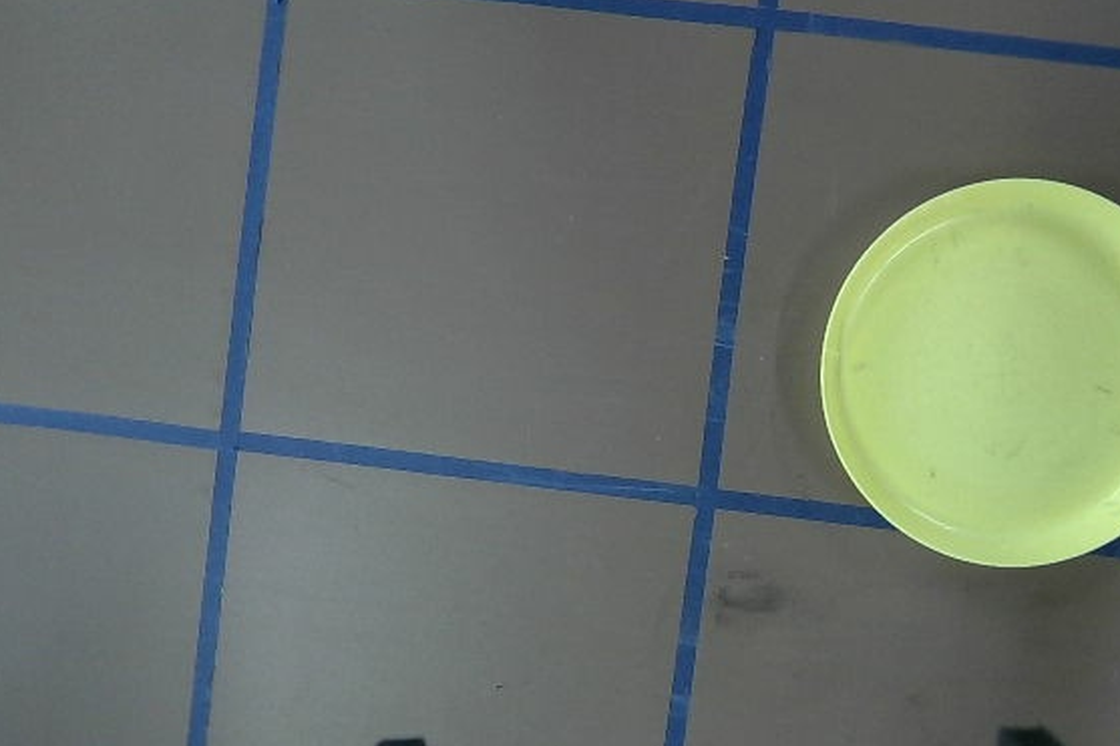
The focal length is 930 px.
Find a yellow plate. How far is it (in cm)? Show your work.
Position in the image: (1018, 362)
Edge pixels: (1016, 179), (1016, 564)
Size in the image = 564 - 179 = 385 px
Physical size ≈ 18.5 cm
Distance = focal length * physical size / size in the image = 930 * 18.5 / 385 = 44.7 cm
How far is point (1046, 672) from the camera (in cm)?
46.6
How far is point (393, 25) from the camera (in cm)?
46.0
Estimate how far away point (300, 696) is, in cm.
47.7
